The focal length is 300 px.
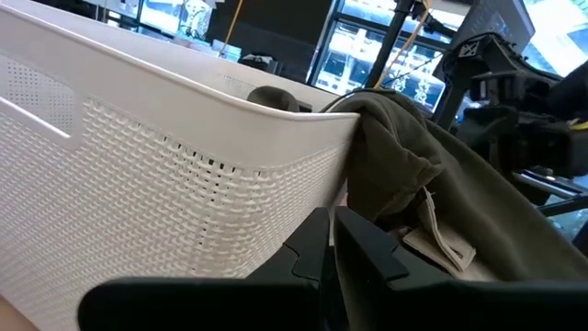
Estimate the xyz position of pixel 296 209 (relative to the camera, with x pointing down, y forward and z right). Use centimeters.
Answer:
(2.4, 17.6, 0.0)

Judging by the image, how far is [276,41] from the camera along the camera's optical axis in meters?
3.900

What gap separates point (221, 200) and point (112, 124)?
6.2 cm

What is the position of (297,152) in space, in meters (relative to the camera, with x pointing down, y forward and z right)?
(-0.007, 0.134, 0.000)

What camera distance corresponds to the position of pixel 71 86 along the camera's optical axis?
0.136 metres

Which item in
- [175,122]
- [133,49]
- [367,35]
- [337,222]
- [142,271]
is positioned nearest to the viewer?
[337,222]

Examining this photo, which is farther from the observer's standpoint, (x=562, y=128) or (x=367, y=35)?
(x=367, y=35)

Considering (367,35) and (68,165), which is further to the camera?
(367,35)

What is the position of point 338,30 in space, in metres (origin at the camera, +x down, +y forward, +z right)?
(-1.765, 3.791, 0.534)

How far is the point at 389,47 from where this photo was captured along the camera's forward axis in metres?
1.211

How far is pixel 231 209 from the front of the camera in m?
0.123

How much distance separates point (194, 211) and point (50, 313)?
15.3 centimetres

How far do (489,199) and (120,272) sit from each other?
0.309 metres

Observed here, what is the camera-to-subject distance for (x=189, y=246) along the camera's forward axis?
13.2cm

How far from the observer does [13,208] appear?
0.590 ft

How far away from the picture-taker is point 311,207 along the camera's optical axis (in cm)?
20.5

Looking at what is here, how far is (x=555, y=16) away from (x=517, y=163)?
410.7 cm

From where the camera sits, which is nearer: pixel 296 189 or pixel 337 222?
pixel 337 222

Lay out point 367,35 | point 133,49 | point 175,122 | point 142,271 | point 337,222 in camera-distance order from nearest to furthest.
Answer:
point 337,222
point 175,122
point 142,271
point 133,49
point 367,35

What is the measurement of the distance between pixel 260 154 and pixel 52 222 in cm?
14.2

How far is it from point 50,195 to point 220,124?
125mm

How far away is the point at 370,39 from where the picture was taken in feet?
11.981

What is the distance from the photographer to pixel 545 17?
10.534 ft
